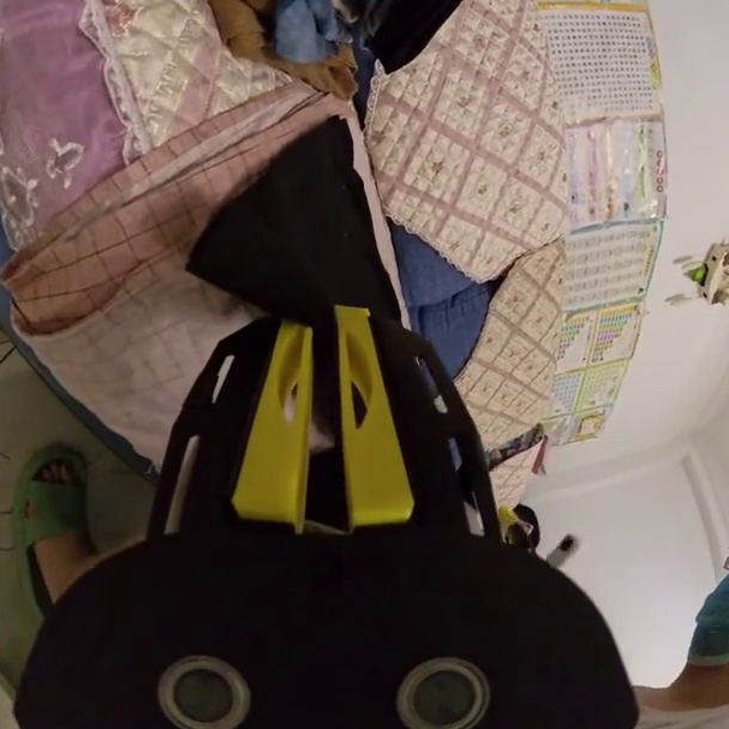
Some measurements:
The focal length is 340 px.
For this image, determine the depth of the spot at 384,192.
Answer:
0.939 m.
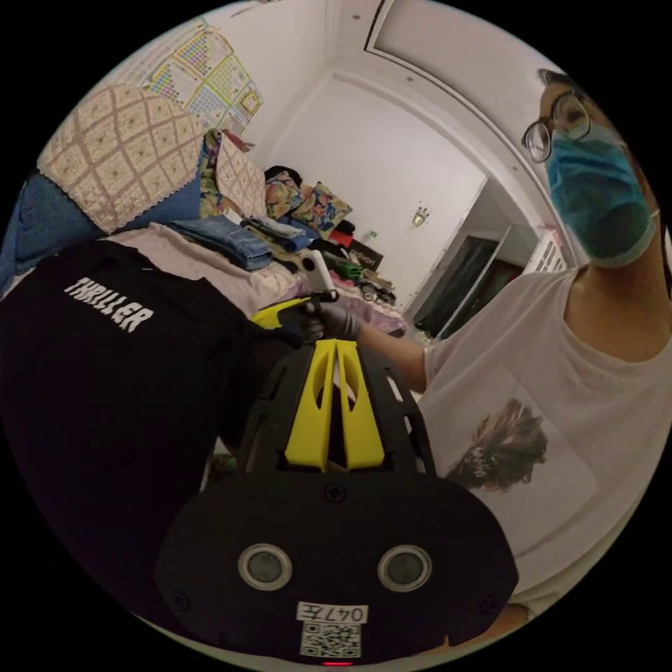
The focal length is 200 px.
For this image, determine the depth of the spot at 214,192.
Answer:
1.114 m.
